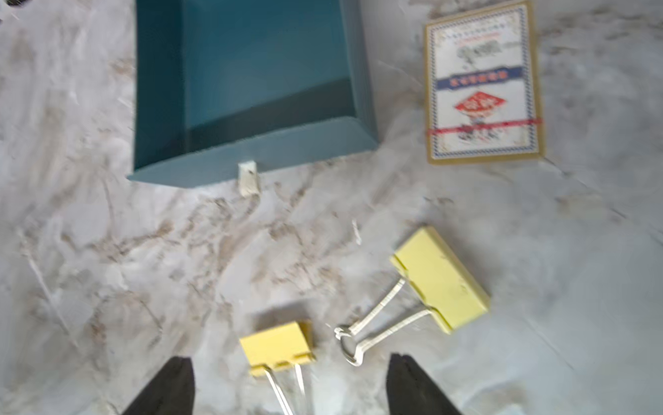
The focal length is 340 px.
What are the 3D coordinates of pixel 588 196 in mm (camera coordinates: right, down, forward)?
(137, -7, 199)

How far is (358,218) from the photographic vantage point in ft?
0.794

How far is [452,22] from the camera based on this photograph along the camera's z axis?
213mm

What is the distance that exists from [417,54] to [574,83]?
0.298ft

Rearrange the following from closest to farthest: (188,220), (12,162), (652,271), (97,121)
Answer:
(652,271) → (188,220) → (97,121) → (12,162)

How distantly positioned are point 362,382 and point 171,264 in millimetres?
190

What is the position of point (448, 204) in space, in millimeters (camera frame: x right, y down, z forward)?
(72, -3, 223)

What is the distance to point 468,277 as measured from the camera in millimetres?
200

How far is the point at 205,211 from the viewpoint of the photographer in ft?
0.955

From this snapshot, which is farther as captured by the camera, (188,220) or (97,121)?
(97,121)

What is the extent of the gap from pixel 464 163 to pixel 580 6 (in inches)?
4.28

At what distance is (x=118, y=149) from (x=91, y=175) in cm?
5.0

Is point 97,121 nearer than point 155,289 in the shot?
No

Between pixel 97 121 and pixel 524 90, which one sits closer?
pixel 524 90

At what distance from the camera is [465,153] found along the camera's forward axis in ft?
0.669

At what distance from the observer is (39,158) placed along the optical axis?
0.399 metres

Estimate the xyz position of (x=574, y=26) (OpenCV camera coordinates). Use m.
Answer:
(0.140, -0.099, 0.207)

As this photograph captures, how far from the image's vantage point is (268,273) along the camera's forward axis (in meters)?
0.263

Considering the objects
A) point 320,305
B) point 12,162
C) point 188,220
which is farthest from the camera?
point 12,162

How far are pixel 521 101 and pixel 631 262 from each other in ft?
0.304

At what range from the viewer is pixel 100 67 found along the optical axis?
1.209 ft

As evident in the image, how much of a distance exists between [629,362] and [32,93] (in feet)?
2.151

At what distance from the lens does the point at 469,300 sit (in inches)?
7.62
